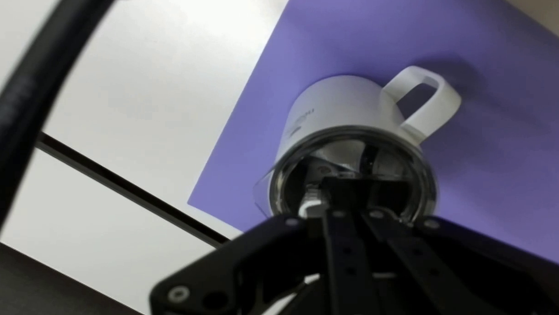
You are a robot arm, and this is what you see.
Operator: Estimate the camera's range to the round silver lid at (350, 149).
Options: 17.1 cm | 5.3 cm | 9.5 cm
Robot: 17.1 cm
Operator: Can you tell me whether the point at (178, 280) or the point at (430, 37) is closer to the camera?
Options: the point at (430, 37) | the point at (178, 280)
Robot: the point at (178, 280)
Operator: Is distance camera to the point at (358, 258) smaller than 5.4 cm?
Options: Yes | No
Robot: No
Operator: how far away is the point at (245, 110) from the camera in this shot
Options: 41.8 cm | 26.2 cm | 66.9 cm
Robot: 26.2 cm
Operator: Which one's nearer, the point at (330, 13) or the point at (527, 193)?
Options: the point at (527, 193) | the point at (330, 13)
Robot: the point at (330, 13)
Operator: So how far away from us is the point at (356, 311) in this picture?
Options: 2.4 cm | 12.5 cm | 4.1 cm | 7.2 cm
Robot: 7.2 cm
